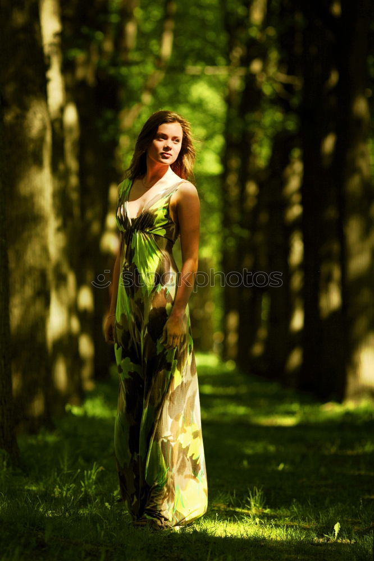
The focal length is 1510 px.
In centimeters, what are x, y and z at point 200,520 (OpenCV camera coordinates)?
(9, 161, 1013)

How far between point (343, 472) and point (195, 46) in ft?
96.9

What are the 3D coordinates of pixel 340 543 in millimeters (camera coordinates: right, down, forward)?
(931, 1594, 9180)

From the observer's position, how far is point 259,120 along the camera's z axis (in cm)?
3797

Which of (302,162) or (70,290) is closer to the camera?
(70,290)

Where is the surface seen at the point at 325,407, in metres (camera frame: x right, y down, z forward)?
(2.33, 2.13, 25.53)

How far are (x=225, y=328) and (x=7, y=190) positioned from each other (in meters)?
48.7

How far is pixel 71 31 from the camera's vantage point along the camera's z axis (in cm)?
2670

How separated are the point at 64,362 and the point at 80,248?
220 inches

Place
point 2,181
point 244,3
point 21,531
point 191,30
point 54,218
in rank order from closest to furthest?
point 21,531
point 2,181
point 54,218
point 244,3
point 191,30

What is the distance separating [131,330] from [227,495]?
3200 millimetres

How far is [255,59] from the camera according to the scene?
1650 inches

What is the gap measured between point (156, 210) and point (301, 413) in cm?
1644

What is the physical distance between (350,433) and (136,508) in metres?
10.9

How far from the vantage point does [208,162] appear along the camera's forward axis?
68.1 metres

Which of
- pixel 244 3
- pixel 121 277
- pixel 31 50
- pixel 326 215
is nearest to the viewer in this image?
pixel 121 277

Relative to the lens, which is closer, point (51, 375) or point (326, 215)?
point (51, 375)

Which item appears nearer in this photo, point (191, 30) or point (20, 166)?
point (20, 166)

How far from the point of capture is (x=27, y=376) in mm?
16297

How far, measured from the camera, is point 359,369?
24141mm

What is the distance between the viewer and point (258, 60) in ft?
138

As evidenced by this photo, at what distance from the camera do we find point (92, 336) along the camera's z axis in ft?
109

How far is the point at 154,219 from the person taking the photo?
9.52 metres
